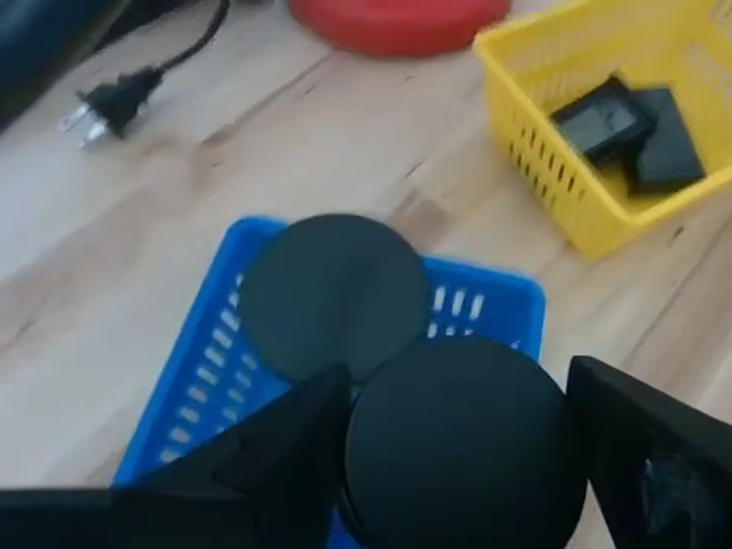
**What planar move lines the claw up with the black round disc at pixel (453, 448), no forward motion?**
Pointing the fingers straight at the black round disc at pixel (453, 448) calls for a shift of 0.4 centimetres to the left and 0.1 centimetres down.

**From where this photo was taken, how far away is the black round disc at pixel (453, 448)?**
Seen from the camera, the black round disc at pixel (453, 448) lies at a depth of 8.9 centimetres.

